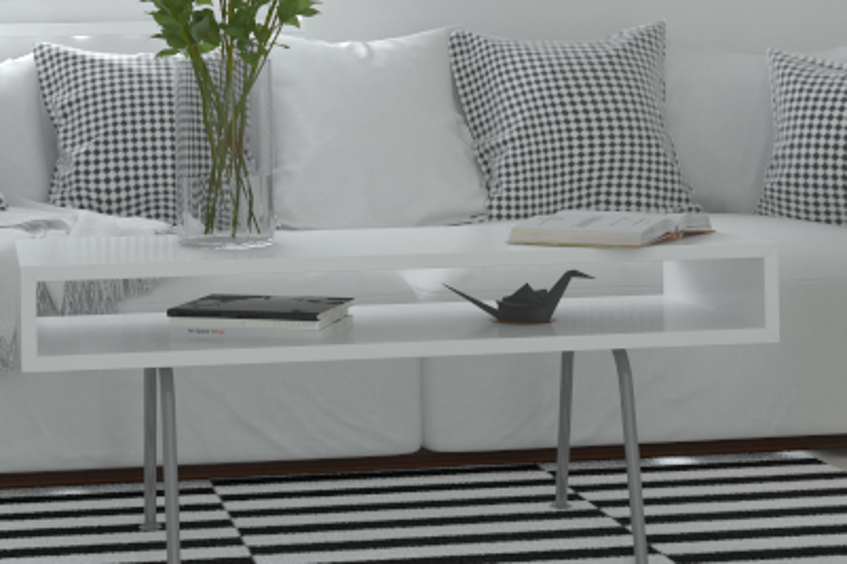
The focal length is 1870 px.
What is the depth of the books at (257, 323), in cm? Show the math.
Endpoints: (167, 321), (345, 320)
Actual span ≈ 29.5 cm
Span in pixels = √((345 - 167)² + (321 - 320)²) = 178 px
Depth = focal length · actual span / span in pixels = 1870 · 29.5 / 178 = 309.9 cm
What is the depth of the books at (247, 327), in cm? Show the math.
Endpoints: (167, 326), (346, 325)
Actual span ≈ 29.6 cm
Span in pixels = √((346 - 167)² + (326 - 325)²) = 179 px
Depth = focal length · actual span / span in pixels = 1870 · 29.6 / 179 = 309.2 cm
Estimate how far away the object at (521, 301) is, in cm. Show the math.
Endpoints: (451, 291), (591, 275)
Actual span ≈ 23.6 cm
Span in pixels = √((591 - 451)² + (291 - 275)²) = 141 px
Depth = focal length · actual span / span in pixels = 1870 · 23.6 / 141 = 313.0 cm
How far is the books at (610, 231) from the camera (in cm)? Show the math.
Endpoints: (509, 230), (714, 230)
Actual span ≈ 34.1 cm
Span in pixels = 714 - 509 = 205 px
Depth = focal length · actual span / span in pixels = 1870 · 34.1 / 205 = 311.1 cm
